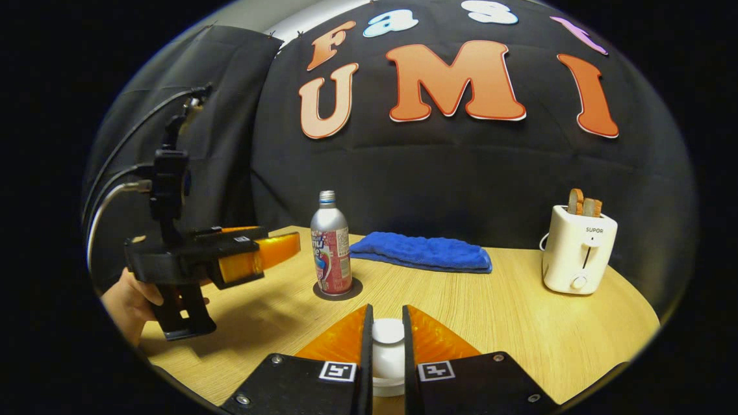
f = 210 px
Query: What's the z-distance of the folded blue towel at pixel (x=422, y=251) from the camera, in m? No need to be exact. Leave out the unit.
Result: 0.48
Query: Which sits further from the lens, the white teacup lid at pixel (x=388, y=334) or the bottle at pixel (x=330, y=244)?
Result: bottle
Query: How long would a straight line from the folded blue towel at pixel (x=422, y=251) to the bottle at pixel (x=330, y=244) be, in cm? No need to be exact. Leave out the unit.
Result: 26
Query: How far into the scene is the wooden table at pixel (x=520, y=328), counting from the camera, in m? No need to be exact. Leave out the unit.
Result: 0.19
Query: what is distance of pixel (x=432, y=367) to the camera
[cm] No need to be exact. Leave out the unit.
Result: 6
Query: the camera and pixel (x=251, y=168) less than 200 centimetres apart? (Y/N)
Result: Y.
